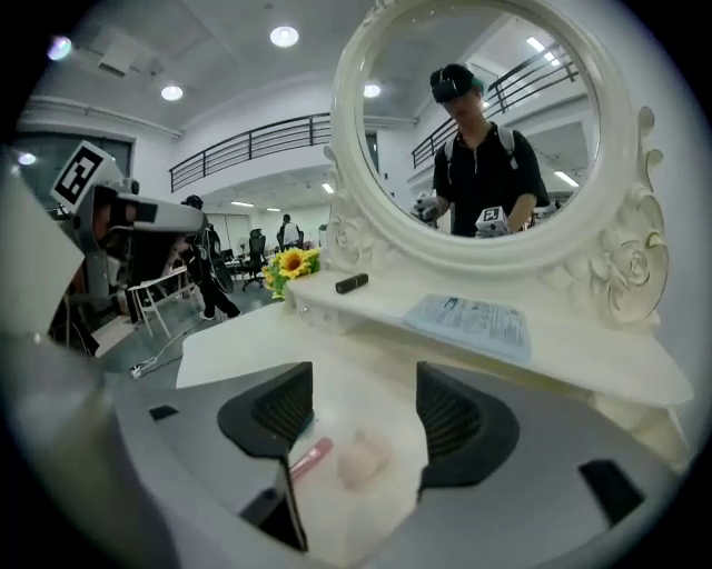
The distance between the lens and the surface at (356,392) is 20.7 centimetres.
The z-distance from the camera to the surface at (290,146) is 288.0 centimetres.
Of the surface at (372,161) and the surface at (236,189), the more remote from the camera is the surface at (236,189).
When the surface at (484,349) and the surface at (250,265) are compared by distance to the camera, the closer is the surface at (484,349).
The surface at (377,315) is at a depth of 23.2 centimetres.
